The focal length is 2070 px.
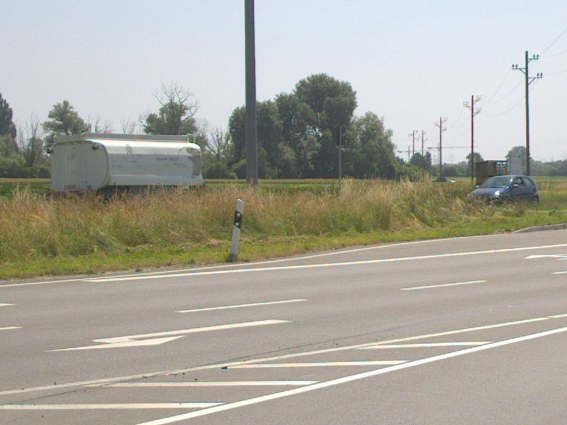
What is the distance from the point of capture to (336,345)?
63.1 ft

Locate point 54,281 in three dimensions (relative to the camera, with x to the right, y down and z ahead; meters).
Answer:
(-3.03, 0.91, 27.59)

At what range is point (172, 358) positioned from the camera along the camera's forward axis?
17.3 meters

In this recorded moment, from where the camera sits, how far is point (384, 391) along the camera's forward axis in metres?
15.3

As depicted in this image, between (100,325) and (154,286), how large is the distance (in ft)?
21.1

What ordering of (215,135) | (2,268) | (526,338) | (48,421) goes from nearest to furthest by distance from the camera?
(48,421)
(526,338)
(2,268)
(215,135)

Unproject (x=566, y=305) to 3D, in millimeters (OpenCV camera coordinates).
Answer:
(3580, 1160, 26002)

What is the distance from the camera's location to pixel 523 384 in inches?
629

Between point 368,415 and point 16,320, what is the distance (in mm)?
7919

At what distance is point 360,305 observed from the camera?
24.5 meters

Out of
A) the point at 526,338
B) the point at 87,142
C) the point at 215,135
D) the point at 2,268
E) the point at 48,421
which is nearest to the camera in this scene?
the point at 48,421

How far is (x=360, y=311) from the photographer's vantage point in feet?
77.1

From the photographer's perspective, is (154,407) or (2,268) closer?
(154,407)

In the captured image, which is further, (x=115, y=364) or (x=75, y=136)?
(x=75, y=136)

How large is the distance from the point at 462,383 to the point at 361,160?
44797mm

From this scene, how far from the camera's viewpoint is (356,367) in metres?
17.1

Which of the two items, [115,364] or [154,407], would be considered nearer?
[154,407]

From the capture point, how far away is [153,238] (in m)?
38.9

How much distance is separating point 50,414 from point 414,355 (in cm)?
575

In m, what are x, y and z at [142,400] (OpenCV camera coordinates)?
(-0.97, 1.29, 14.33)

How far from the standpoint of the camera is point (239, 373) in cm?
1644

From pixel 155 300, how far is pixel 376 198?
2688 cm

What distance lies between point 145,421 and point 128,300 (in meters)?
11.3
